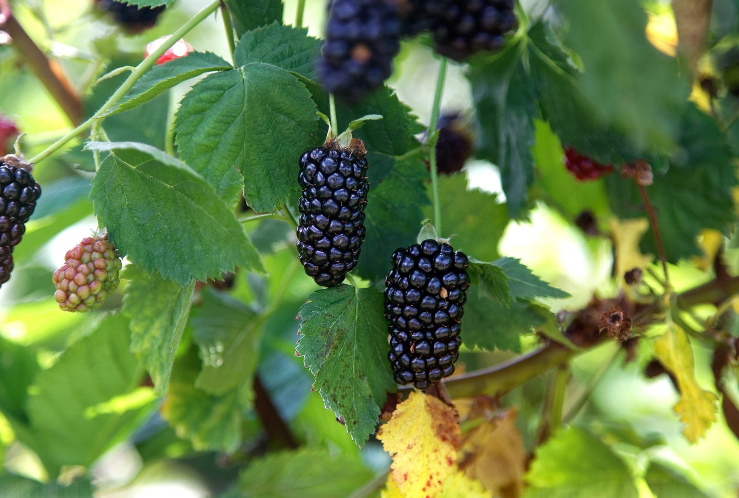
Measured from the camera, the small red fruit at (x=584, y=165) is 29.1 cm away.
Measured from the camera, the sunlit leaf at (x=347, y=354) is 22.2 cm away.
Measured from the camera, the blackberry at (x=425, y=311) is 21.6 cm away.
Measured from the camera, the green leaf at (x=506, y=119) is 27.1 cm away.
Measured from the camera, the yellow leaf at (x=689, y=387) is 25.5 cm away.
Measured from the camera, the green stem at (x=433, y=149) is 23.8 cm away.
